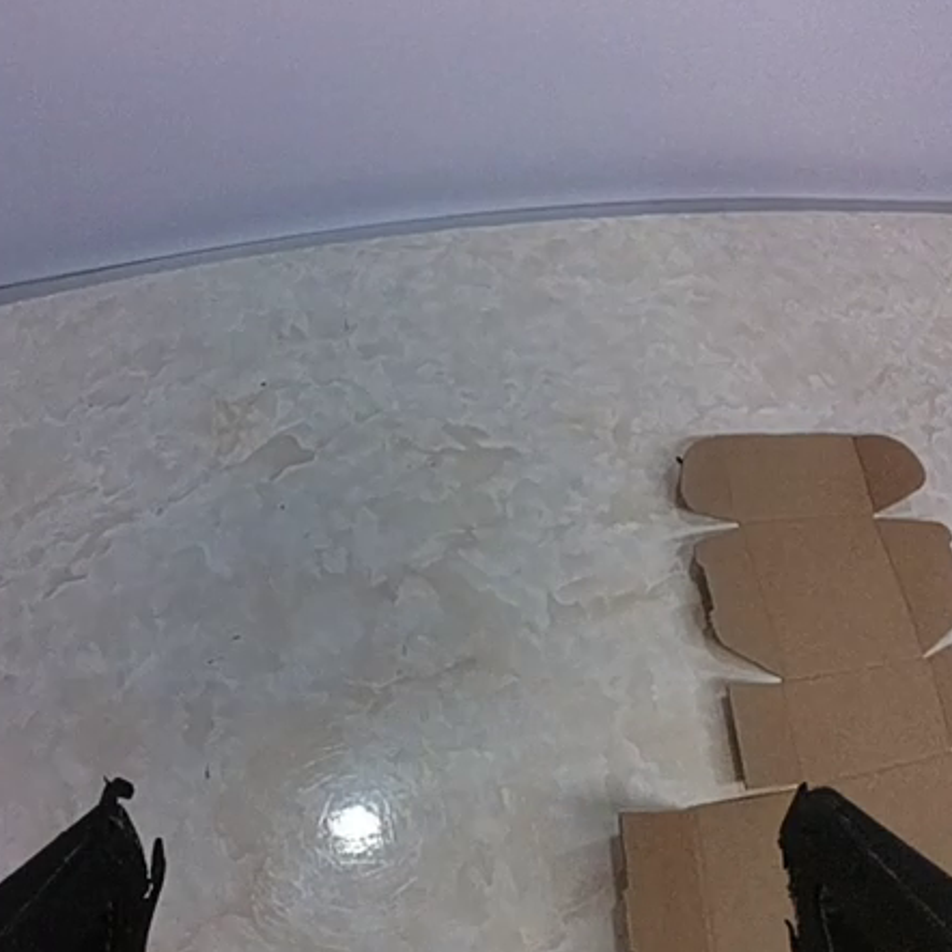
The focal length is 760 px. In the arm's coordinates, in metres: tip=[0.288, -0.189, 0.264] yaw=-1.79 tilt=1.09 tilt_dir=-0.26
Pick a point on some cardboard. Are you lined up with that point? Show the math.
Cardboard: pixel (819, 586)
Where the gripper would land if it went straight down: (415, 921)
Error right in the picture: about 0.234 m
Error up in the picture: about 0.171 m
Picture right, in the arm's axes = (cos(yaw), sin(yaw)) = (cos(-1.79), sin(-1.79)) = (-0.217, -0.976)
Picture up, in the arm's axes = (-sin(yaw), cos(yaw)) = (0.976, -0.217)
Move = error right * picture right + error up * picture up = 0.234 * (-0.217, -0.976) + 0.171 * (0.976, -0.217) = (0.116, -0.265) m
Target = tip + move = (0.288, -0.189) + (0.116, -0.265) = (0.404, -0.454) m
Length of the move = sqrt(0.116^2 + (-0.265)^2) = 0.289 m
Lined up (within 0.02 m)? 0.289 >= 0.02, so no
